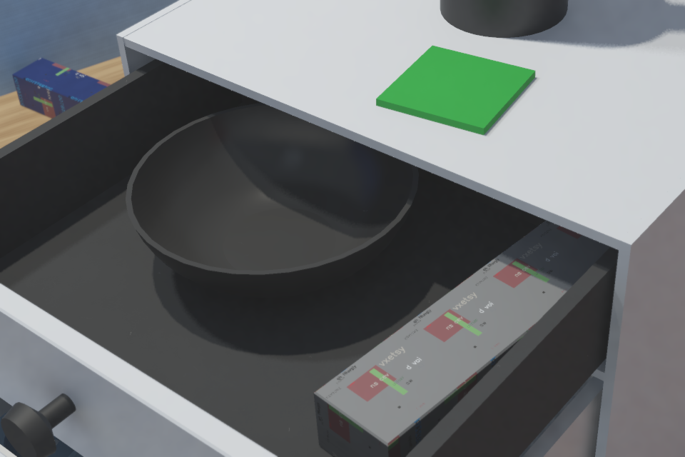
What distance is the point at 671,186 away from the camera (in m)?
0.55

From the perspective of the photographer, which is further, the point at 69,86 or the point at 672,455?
the point at 69,86

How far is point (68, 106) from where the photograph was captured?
4.074 ft

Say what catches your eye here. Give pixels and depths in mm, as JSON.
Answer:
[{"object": "box", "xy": [448, 347], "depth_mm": 539}]

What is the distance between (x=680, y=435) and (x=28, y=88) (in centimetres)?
83.1

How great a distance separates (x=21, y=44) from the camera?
4.269 feet

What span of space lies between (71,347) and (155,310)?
0.418 ft

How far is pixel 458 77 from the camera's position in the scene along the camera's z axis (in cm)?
63.2

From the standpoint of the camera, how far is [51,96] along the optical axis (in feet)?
4.11

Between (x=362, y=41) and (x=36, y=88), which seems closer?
(x=362, y=41)

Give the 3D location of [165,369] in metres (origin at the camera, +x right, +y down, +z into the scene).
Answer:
(-0.089, 0.071, 0.590)

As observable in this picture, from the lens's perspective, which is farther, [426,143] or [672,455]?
[672,455]

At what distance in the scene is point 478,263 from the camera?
64.1 cm

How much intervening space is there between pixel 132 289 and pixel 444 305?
0.599 feet

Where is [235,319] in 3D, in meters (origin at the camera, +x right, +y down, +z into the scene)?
(-0.057, 0.048, 0.617)

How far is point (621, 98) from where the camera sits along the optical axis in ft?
2.02

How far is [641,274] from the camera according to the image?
546mm

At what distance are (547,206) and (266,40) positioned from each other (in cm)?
22.2
